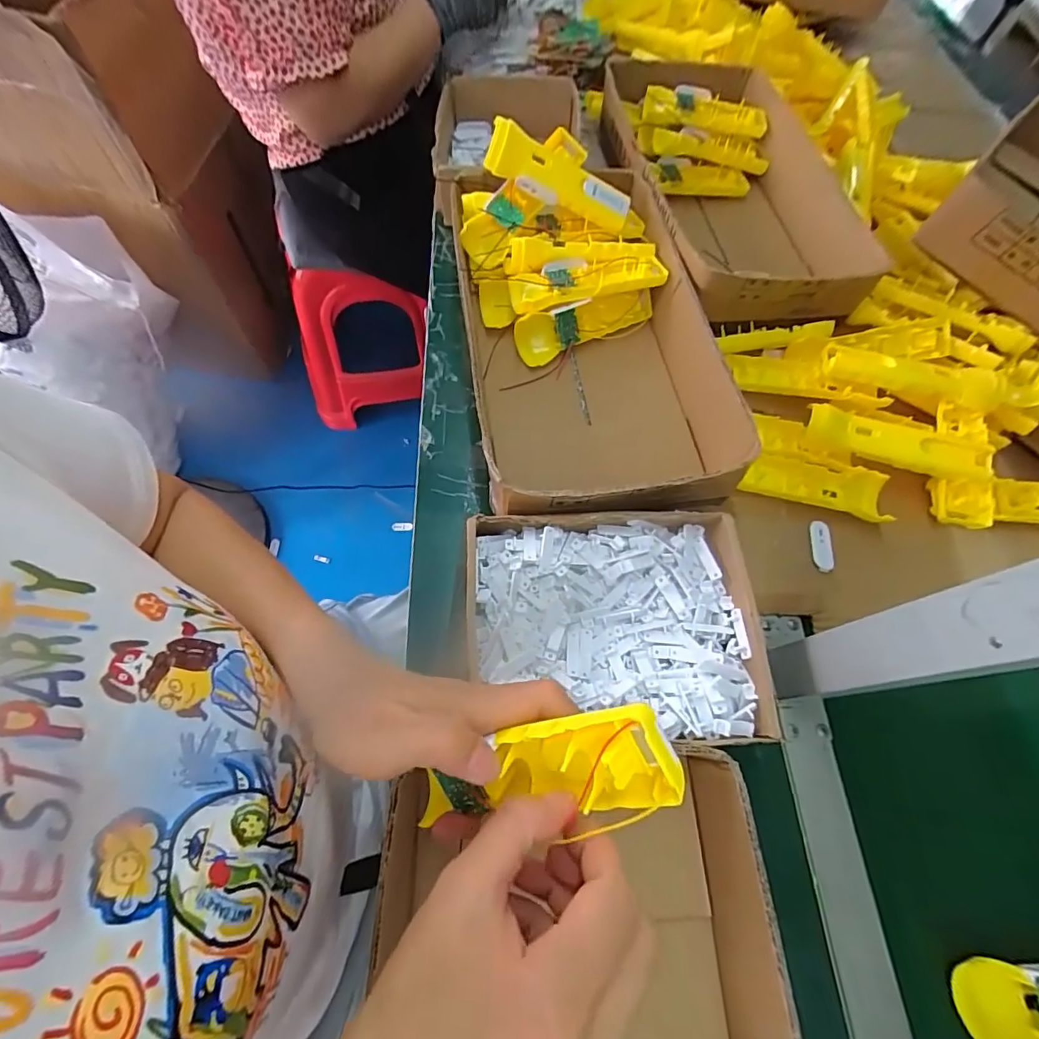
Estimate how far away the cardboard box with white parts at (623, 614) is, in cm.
38.1
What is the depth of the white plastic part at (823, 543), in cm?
46.0
